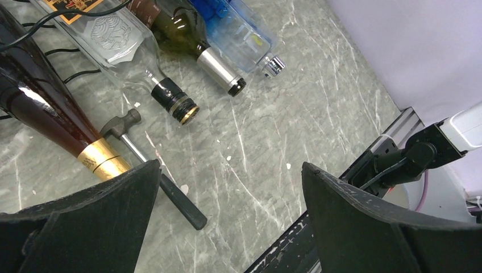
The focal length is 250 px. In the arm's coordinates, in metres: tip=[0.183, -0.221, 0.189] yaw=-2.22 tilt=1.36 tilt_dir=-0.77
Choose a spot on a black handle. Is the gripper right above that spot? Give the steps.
Black handle: pixel (188, 209)
Where the gripper would land: (164, 209)
Offset right in the image ≈ 0.025 m
Offset up in the image ≈ 0.000 m
Image right, in the arm's axes = (cos(yaw), sin(yaw)) = (cos(-2.22), sin(-2.22)) = (-0.605, -0.797)
Image up, in the arm's axes = (-sin(yaw), cos(yaw)) = (0.797, -0.605)
Move = offset right × image right + offset up × image up = 0.025 × (-0.605, -0.797) + 0.000 × (0.797, -0.605) = (-0.015, -0.020) m
Goal = tip + move = (0.183, -0.221) + (-0.015, -0.020) = (0.168, -0.241) m
Distance to move = √((-0.015)² + (-0.020)²) = 0.025 m
Lined up (within 0.02 m)? 0.025 ≥ 0.02, so no
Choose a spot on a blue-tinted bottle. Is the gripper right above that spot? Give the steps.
Blue-tinted bottle: pixel (240, 34)
Where the gripper would land: (164, 209)
Offset right in the image ≈ 0.056 m
Offset up in the image ≈ 0.237 m
Image right, in the arm's axes = (cos(yaw), sin(yaw)) = (cos(-2.22), sin(-2.22)) = (-0.605, -0.797)
Image up, in the arm's axes = (-sin(yaw), cos(yaw)) = (0.797, -0.605)
Move = offset right × image right + offset up × image up = 0.056 × (-0.605, -0.797) + 0.237 × (0.797, -0.605) = (0.155, -0.188) m
Goal = tip + move = (0.183, -0.221) + (0.155, -0.188) = (0.338, -0.409) m
Distance to move = √(0.155² + (-0.188)²) = 0.244 m
Lined up (within 0.02 m)? 0.244 ≥ 0.02, so no
